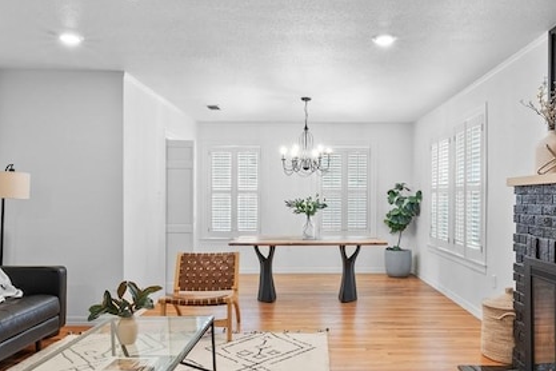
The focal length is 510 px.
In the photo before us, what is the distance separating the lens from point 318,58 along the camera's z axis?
466 centimetres

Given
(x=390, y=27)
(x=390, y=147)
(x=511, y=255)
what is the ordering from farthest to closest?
(x=390, y=147) → (x=511, y=255) → (x=390, y=27)

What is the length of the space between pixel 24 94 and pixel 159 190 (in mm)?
1871

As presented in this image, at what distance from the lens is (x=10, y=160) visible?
211 inches

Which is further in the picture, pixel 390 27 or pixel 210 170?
pixel 210 170

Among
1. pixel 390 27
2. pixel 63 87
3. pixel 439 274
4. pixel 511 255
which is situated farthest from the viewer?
pixel 439 274

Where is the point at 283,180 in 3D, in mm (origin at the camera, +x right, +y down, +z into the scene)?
(104, -74, 8706)

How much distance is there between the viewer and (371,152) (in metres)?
8.68

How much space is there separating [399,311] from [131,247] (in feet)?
9.93

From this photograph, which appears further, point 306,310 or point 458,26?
point 306,310

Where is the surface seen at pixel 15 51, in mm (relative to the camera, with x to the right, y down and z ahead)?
(-2294, -1170, 4697)

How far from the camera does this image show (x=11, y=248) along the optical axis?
17.4ft

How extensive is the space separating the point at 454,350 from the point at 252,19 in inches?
122

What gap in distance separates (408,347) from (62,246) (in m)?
3.55

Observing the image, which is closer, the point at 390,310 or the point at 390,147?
the point at 390,310

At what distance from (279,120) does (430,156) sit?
2537 millimetres

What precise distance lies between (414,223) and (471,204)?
279cm

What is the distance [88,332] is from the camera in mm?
3207

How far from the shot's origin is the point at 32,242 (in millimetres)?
5296

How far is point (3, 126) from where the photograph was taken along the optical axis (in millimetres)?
5370

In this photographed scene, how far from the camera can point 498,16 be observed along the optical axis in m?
3.48

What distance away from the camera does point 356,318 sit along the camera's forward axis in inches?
211

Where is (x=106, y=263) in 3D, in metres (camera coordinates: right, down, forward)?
(-1.73, 0.80, 5.25)
